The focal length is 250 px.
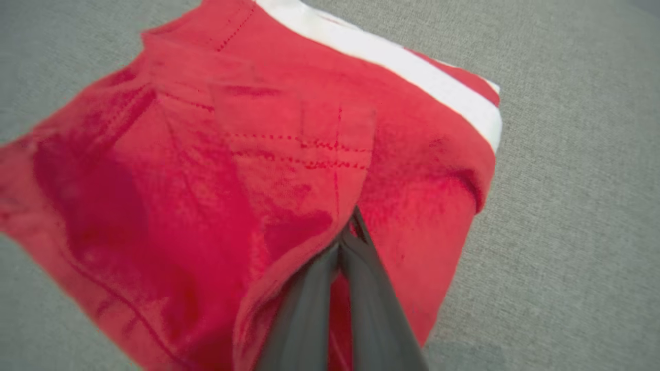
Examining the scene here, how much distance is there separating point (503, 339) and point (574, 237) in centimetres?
6.8

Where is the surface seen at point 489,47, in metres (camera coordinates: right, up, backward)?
(0.103, 0.089, -0.160)

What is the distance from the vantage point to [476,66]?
0.511ft

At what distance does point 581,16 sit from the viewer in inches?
6.98

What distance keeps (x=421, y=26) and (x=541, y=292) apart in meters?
0.170

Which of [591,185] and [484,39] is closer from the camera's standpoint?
[591,185]

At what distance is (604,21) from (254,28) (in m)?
0.259

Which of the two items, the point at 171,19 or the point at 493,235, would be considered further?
the point at 171,19

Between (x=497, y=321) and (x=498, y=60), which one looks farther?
(x=498, y=60)

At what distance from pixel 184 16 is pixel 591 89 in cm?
26.8

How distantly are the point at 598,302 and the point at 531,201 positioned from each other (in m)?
0.063

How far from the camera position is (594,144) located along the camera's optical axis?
146 millimetres

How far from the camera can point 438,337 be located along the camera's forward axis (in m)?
0.123

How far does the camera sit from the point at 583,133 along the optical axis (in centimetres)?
14.8

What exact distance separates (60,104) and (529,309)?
289 millimetres

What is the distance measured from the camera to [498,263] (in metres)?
0.130

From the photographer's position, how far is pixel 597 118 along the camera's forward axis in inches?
5.95

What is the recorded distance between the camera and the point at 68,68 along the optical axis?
0.151 meters

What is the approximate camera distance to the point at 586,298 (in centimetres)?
12.7

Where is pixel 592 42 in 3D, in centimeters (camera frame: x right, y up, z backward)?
(18.7, 10.2, -16.9)

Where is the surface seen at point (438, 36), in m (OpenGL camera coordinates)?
(0.070, 0.095, -0.160)
